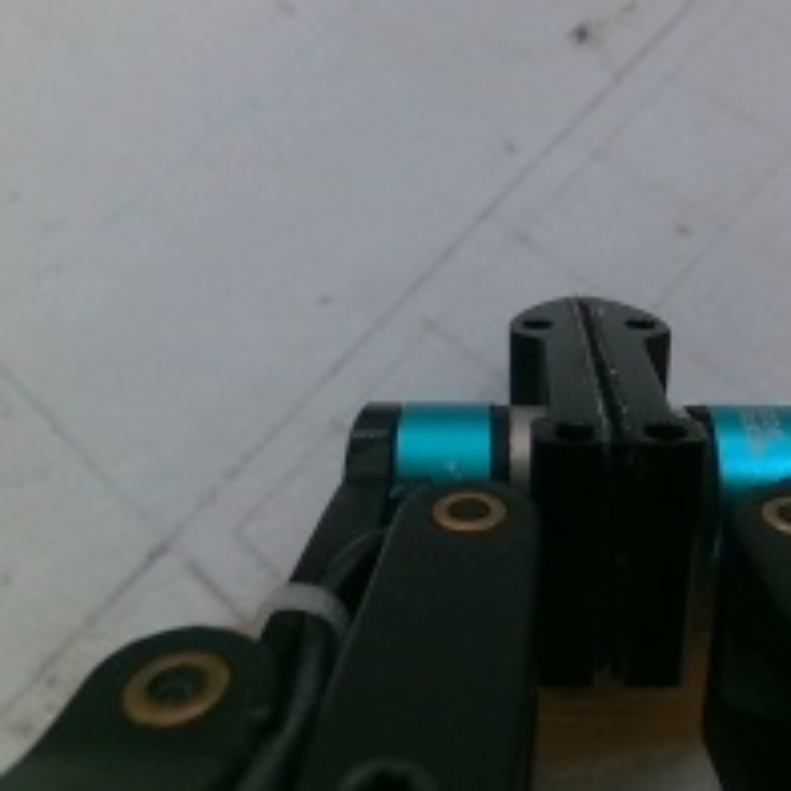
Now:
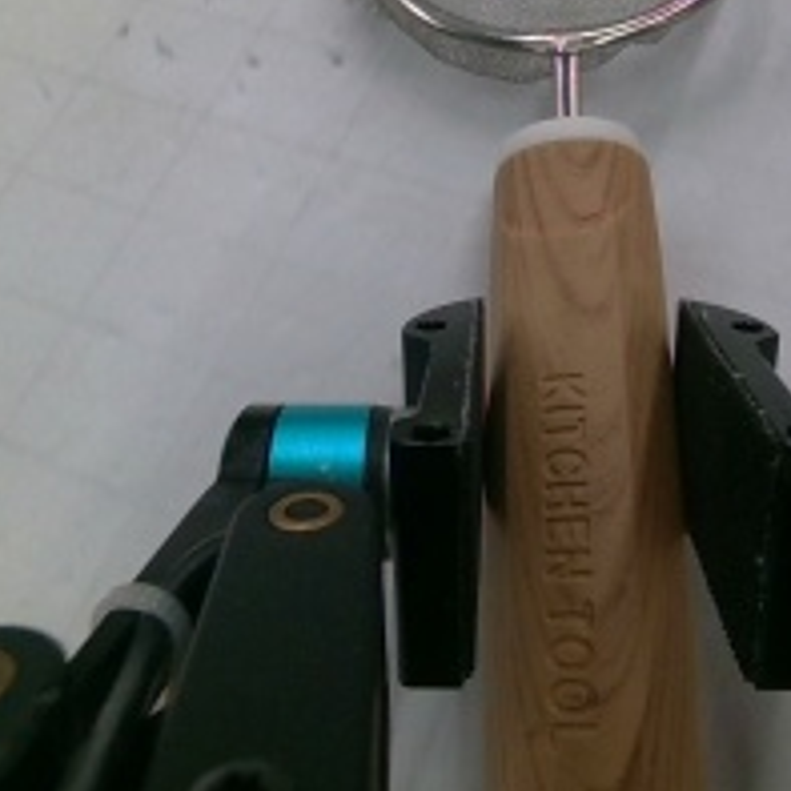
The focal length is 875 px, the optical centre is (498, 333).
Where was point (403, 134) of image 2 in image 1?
out of view
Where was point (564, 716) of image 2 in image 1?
moved
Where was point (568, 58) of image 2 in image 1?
out of view
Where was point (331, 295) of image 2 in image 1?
out of view
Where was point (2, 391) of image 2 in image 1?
[790, 369]
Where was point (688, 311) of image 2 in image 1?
on the gripper
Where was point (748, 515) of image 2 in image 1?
on the gripper
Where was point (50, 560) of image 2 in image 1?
out of view
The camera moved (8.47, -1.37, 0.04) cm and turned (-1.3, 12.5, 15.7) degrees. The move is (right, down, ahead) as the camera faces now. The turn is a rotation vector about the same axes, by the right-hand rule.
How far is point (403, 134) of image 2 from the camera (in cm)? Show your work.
Same point in image 1: out of view, so can't triangulate
Depth by eye ≈ 14.2 cm
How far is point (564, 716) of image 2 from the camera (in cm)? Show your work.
Same point in image 1: it moved, so can't triangulate
Depth by eye ≈ 7.9 cm
